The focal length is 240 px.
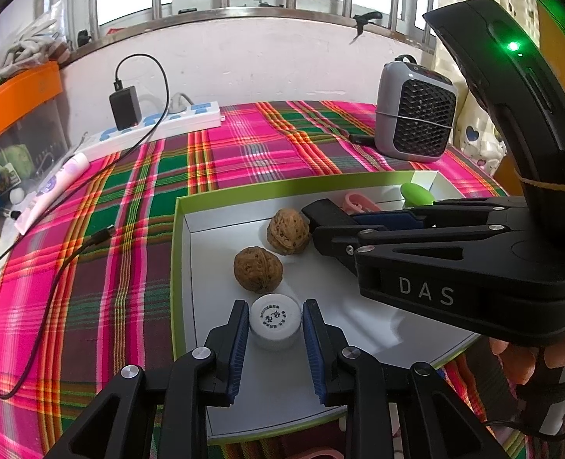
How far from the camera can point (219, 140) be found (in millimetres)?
293

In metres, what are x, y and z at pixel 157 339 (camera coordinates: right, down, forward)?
(-0.073, 0.063, 0.115)

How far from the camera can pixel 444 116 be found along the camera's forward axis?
231 millimetres

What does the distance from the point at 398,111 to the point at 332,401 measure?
282 millimetres

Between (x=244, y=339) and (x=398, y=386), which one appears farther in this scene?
(x=244, y=339)

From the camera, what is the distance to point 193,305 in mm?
132

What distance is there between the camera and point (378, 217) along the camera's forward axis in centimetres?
14.6

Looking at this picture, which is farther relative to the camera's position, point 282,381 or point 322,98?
point 322,98

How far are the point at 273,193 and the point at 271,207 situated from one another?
0.012 metres

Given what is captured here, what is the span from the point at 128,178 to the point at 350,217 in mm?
243

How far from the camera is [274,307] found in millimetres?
114

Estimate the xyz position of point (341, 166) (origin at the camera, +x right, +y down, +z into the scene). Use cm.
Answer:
(6.7, -7.2, 25.7)

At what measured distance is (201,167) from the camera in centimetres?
24.3

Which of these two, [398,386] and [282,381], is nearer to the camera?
[398,386]

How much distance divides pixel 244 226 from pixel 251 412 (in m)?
0.128

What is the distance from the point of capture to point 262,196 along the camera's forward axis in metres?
0.169

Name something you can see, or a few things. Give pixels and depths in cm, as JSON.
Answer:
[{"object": "white round cap", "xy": [275, 322], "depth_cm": 10.9}]

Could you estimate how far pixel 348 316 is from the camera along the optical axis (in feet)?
0.431
